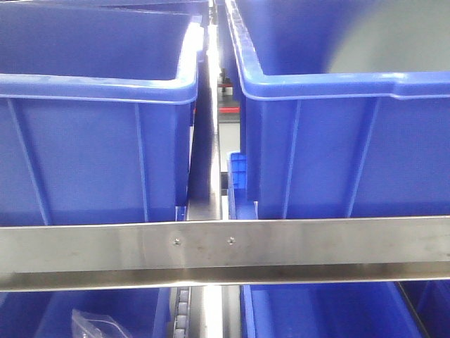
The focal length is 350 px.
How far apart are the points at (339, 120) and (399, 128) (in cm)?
5.7
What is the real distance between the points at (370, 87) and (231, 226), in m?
0.18
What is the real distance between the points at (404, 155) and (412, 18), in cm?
18.9
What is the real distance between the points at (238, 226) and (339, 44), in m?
0.31
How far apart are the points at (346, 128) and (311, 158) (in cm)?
4.2
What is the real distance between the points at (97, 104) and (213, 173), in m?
0.18
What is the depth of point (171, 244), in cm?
36.6
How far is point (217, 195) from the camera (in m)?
0.39
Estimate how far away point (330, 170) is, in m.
0.34
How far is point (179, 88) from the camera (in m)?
0.28
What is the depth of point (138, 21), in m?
0.57
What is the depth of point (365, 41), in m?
0.47
